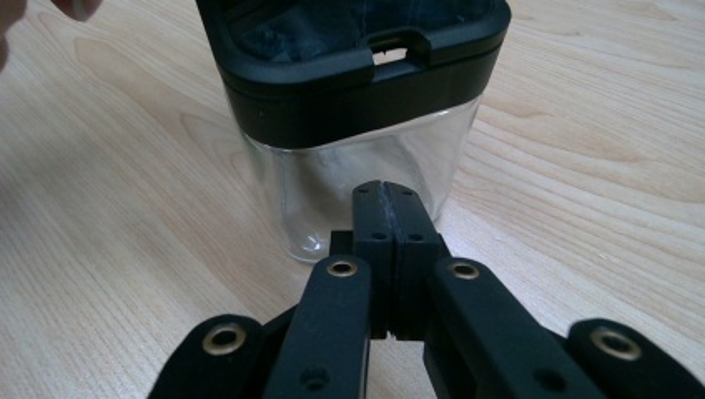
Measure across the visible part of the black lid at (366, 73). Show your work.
Real size ~ 6.4 cm
Opposite edges: (221, 73), (489, 73)
Size in the image = 489 - 221 = 268 px
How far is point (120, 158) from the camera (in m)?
0.177
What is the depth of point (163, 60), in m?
0.227
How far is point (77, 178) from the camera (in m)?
0.170
